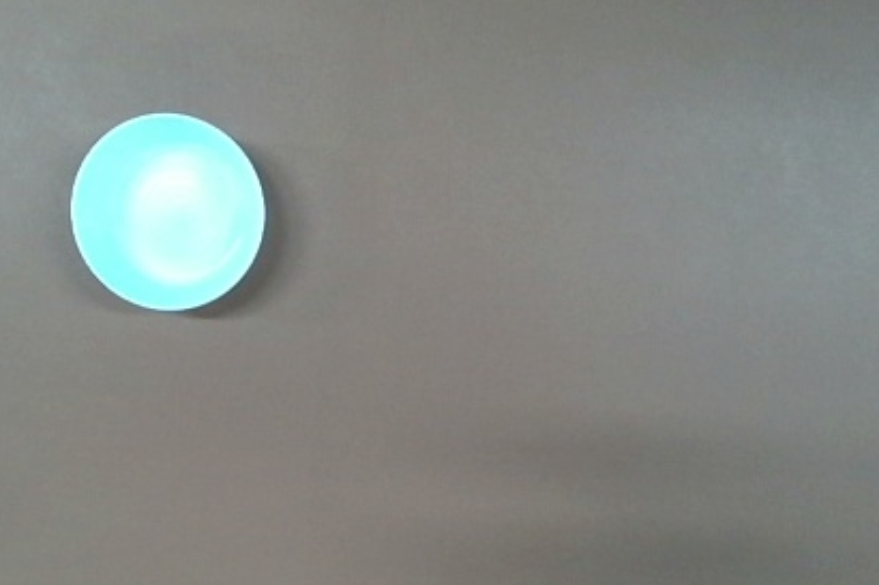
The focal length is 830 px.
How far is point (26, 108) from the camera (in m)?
0.54
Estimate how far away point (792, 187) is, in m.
0.55
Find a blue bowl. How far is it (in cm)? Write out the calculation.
Position in the image: (168, 213)
Endpoints: (69, 213), (266, 213)
Apparent size = 266 - 69 = 197 px
Actual size ≈ 12.4 cm
Distance from the camera = focal length * actual size / apparent size = 830 * 12.4 / 197 = 52.2 cm
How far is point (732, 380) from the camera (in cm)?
56.6
